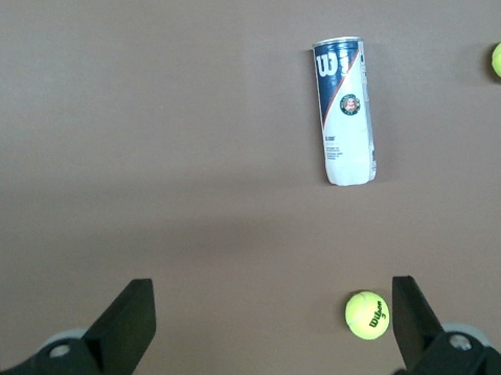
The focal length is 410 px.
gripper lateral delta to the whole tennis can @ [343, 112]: right: 3.0 inches
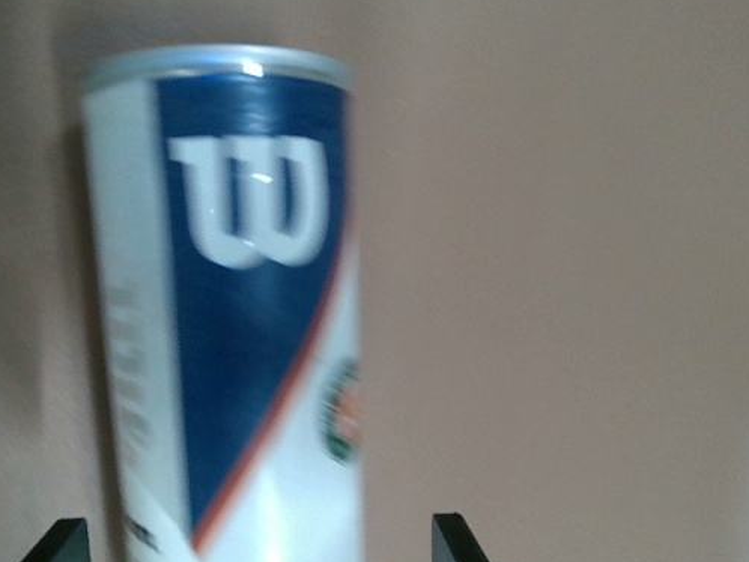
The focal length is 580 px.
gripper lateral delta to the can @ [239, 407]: left: 0.2 inches
